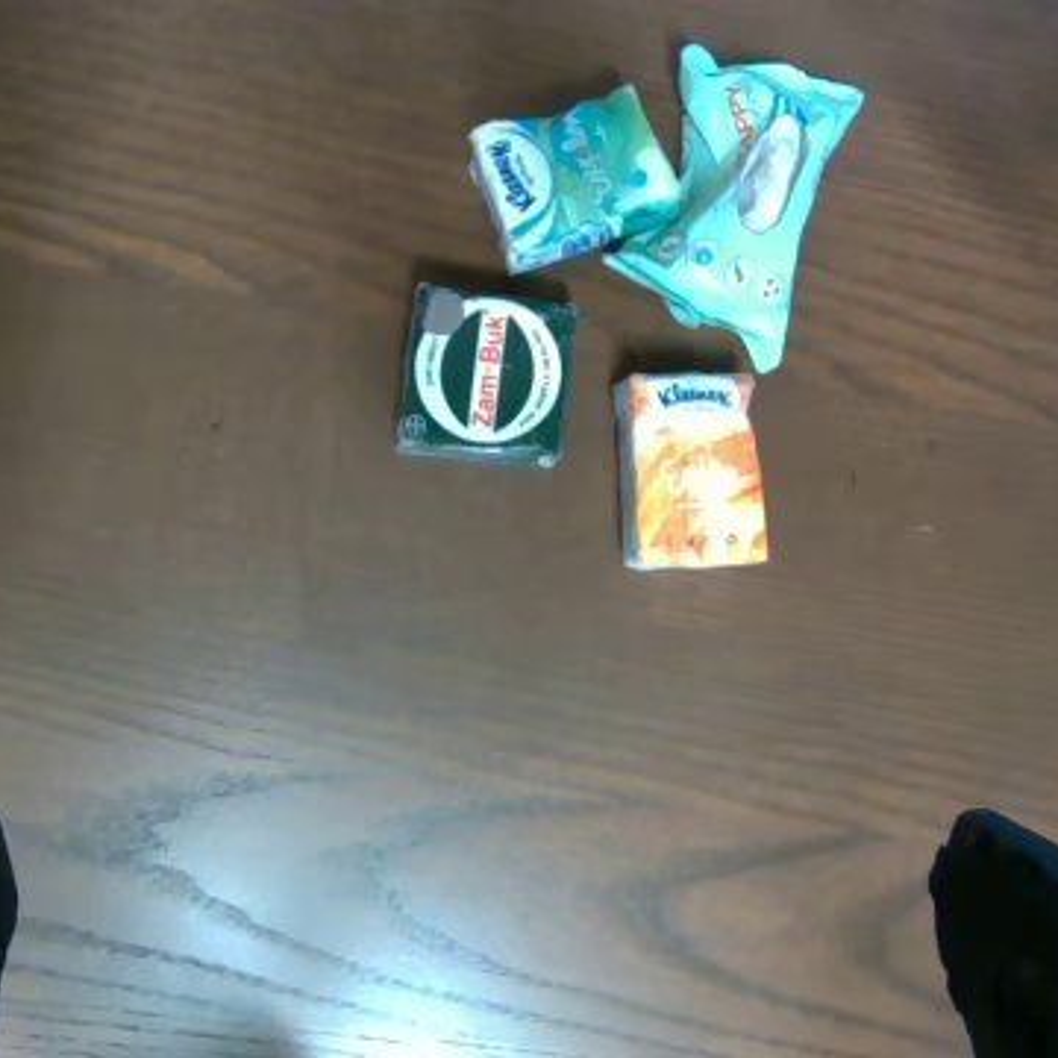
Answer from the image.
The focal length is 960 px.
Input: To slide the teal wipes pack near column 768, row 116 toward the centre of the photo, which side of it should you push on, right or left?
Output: right
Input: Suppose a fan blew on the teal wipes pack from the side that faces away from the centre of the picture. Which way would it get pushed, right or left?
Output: left
